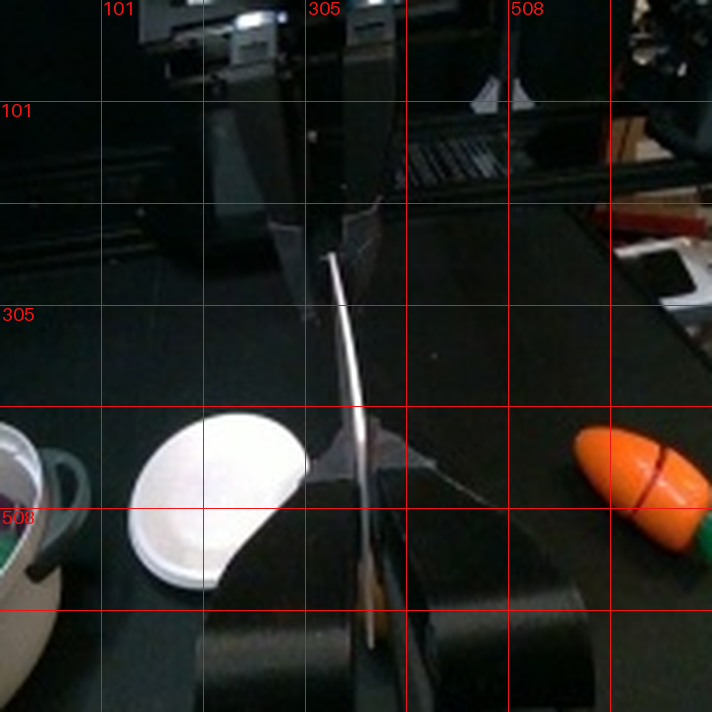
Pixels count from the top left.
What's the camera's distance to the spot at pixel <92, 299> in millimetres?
506 mm
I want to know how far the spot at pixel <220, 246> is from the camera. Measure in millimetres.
541 mm
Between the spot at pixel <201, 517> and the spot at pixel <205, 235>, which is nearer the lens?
the spot at pixel <201, 517>
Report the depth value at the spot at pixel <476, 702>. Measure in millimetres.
71 mm
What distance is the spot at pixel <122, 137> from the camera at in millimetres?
686 mm
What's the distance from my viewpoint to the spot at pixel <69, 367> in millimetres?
442 mm
